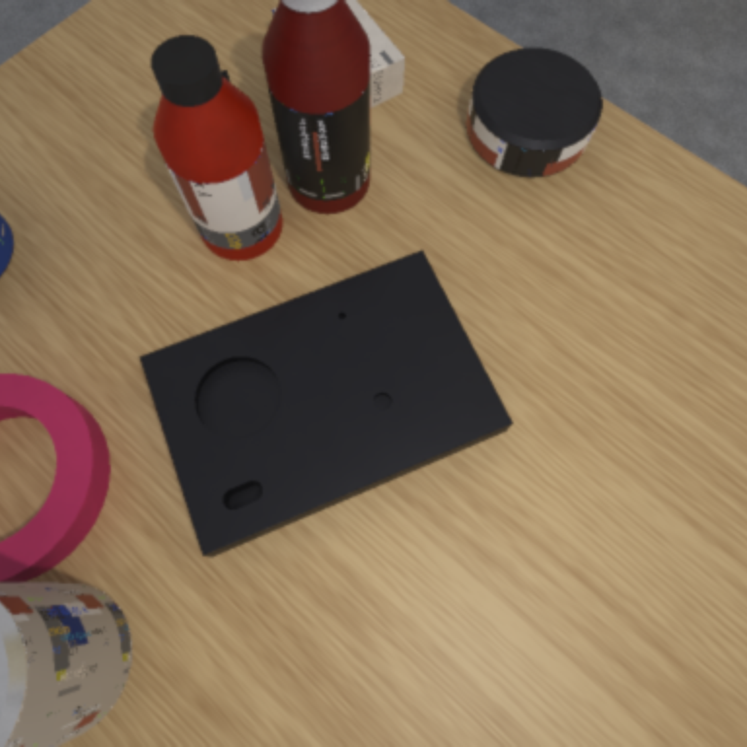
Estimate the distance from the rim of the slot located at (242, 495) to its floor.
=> 15 millimetres
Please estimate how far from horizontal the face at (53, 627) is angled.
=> 90°
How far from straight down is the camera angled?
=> 20°
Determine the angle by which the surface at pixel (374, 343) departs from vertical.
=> 90°
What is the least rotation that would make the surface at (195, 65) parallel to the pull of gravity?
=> 90°
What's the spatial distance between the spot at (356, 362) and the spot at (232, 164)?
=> 125 millimetres
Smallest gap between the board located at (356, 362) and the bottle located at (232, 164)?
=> 47 millimetres
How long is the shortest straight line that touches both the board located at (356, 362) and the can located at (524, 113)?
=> 89 millimetres
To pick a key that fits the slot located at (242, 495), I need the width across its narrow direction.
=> 11 millimetres
